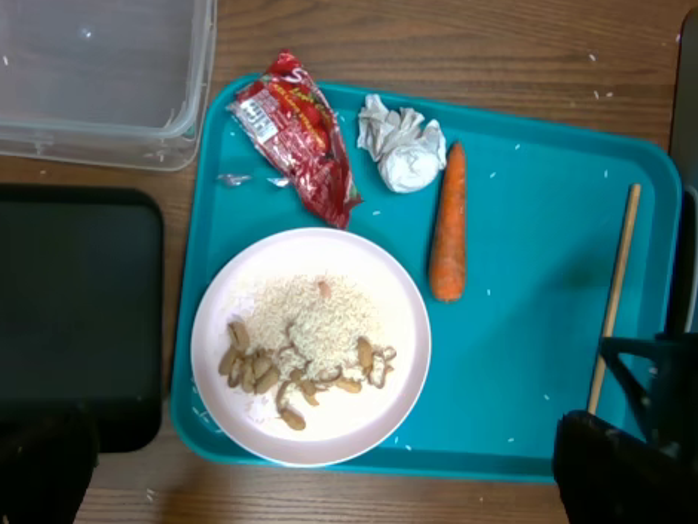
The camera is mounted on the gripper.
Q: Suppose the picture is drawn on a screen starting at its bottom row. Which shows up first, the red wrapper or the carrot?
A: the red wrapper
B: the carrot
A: B
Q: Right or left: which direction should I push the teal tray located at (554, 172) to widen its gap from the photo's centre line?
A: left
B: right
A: B
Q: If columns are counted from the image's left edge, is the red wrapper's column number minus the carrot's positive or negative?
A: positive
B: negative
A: B
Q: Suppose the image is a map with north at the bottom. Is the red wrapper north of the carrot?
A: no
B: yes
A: A
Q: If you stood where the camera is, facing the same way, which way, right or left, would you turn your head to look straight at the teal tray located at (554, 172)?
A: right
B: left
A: A
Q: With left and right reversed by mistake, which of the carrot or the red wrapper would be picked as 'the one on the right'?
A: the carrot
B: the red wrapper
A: B
